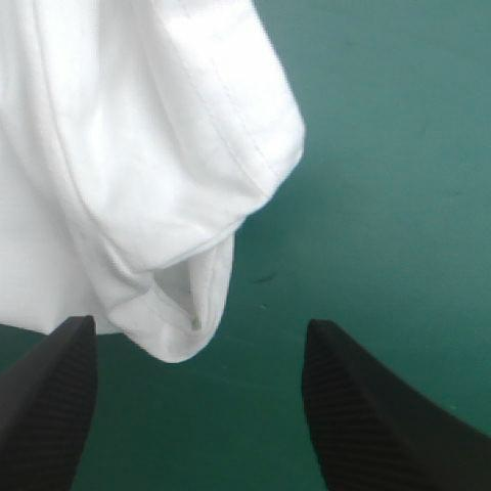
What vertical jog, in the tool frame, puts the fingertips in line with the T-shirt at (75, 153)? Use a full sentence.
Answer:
The gripper-frame vertical offset from the gripper line to the T-shirt comes out to 1.6 inches up.
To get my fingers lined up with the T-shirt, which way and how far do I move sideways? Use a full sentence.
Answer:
Measured sideways from the fingers, the position of the T-shirt is 1.4 inches to the left.
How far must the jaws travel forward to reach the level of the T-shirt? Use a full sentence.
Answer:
The approach depth from the fingertips to the T-shirt is about 1.5 inches.
